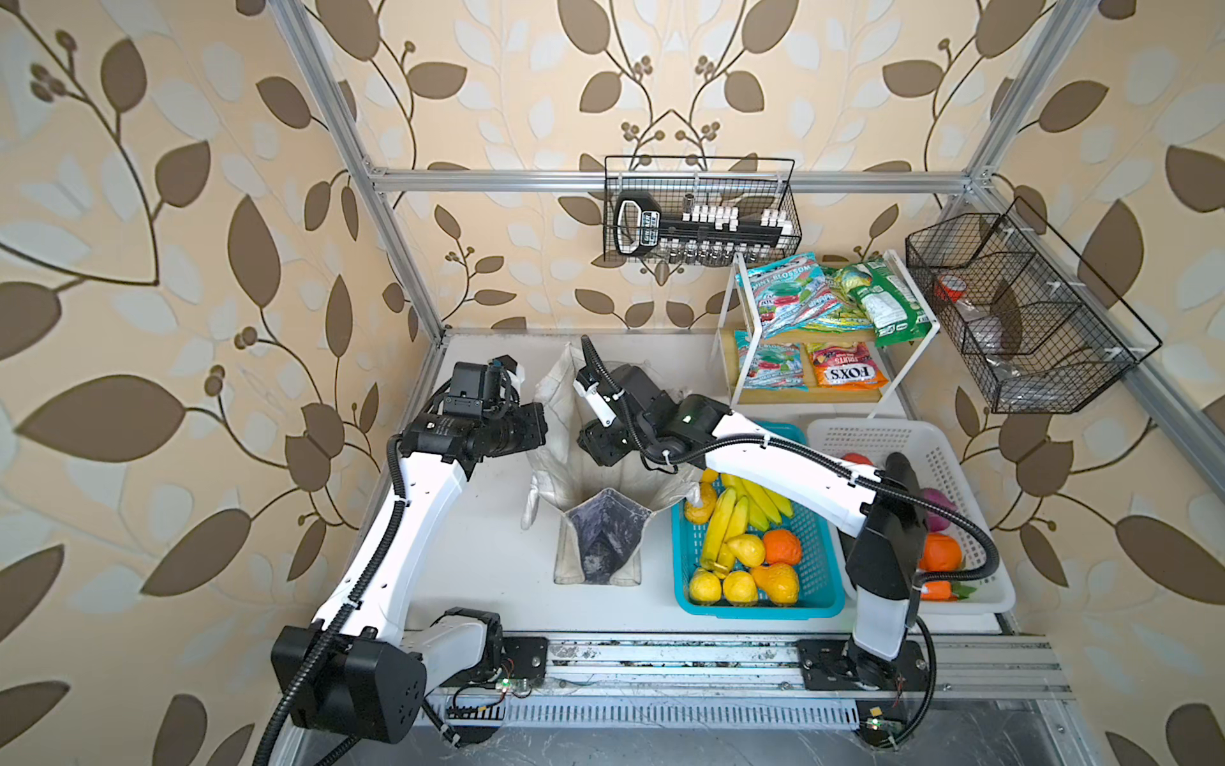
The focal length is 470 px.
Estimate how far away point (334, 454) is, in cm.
86.3
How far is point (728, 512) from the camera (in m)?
0.875
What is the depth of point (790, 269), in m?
0.787
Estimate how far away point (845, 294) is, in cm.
79.0
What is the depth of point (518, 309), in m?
1.203
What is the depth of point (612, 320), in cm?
123.8
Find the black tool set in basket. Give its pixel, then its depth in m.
(697, 233), 0.853 m
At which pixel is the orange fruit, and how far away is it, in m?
(779, 545), 0.819 m
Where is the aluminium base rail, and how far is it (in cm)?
(537, 669), 74.7 cm
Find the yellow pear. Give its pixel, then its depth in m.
(779, 581), 0.781 m
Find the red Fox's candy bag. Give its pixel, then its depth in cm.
(841, 367), 91.3 cm
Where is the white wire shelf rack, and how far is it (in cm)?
(807, 332), 76.6 cm
